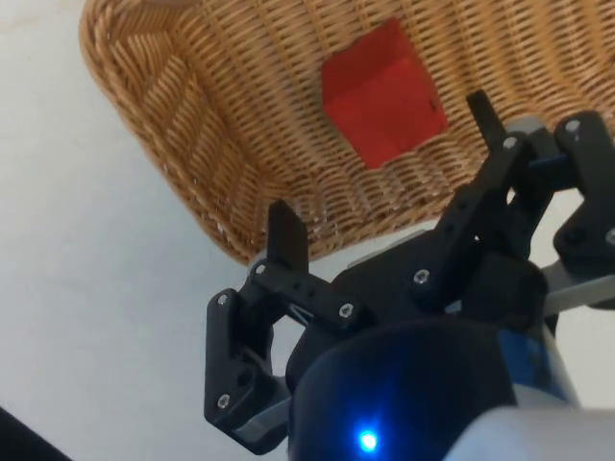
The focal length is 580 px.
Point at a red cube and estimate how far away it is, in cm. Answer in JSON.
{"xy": [382, 93], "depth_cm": 30.6}
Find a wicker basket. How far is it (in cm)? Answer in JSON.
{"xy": [193, 144], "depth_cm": 34.8}
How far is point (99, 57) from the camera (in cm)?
29.8
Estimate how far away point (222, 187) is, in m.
0.365
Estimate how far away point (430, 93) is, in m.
0.313
